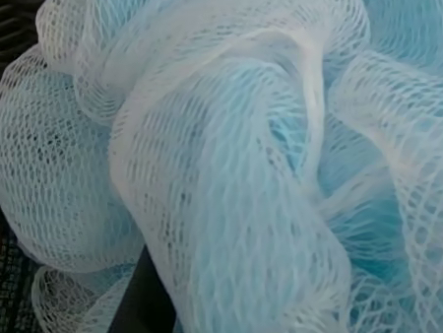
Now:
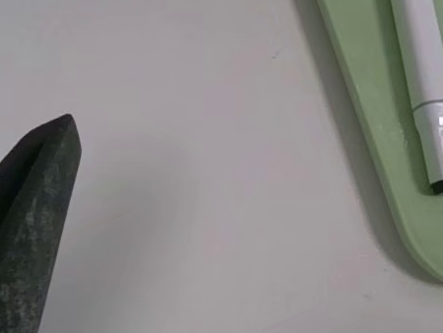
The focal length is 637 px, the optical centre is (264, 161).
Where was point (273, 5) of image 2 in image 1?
out of view
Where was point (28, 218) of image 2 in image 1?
on the gripper
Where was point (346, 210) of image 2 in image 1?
out of view
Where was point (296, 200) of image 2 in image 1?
out of view
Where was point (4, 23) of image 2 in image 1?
out of view
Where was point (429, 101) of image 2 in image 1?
out of view
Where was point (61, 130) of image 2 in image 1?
on the gripper
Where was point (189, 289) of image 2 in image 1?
out of view
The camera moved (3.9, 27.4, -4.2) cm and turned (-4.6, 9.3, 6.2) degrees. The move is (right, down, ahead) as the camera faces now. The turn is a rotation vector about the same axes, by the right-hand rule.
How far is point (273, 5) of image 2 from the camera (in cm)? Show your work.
Match in image 1: out of view, so can't triangulate
Depth by eye ≈ 27.4 cm
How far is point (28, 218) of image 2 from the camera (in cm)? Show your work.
Match in image 1: it moves with the camera, so can't triangulate
Depth by eye ≈ 9.6 cm
